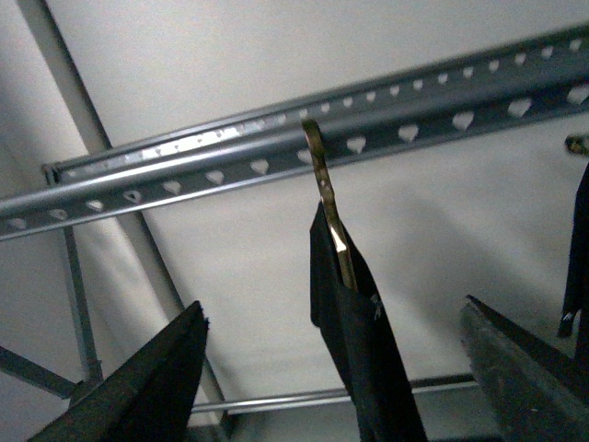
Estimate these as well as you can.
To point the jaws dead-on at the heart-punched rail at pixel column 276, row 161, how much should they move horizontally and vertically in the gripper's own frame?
Left 2.7 cm; down 5.6 cm

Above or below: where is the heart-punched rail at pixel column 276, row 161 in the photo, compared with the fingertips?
Above

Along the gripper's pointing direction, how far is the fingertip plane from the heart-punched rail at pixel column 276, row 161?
26.6 cm

